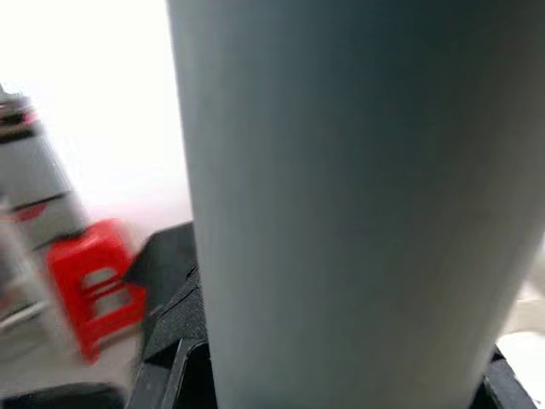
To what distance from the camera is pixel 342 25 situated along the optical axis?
3.2 centimetres

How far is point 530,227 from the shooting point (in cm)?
4.4

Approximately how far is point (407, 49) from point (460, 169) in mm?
14

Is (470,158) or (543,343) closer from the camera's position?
(470,158)

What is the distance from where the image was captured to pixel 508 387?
0.060 metres

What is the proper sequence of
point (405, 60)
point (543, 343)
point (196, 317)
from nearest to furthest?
point (405, 60), point (196, 317), point (543, 343)

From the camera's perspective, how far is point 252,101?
39mm

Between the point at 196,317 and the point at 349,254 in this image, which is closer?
the point at 349,254

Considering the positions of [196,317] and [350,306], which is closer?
[350,306]

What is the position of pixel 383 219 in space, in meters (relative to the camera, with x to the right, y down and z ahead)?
(0.013, 0.002, 0.040)

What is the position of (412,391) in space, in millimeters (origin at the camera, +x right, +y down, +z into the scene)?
(22, 30, 54)

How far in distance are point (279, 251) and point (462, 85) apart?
2.8 cm

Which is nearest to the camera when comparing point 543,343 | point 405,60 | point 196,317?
point 405,60

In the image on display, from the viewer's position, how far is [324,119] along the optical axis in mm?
36

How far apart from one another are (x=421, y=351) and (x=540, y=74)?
0.125ft

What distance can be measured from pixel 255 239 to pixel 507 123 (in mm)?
32

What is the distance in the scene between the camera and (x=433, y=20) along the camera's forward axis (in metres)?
0.032

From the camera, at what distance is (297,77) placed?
3.5 centimetres

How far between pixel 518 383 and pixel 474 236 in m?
0.039

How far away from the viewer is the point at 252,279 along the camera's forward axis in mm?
49

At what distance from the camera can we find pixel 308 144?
38 millimetres

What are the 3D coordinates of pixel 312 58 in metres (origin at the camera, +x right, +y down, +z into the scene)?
(0.004, -0.014, 0.034)
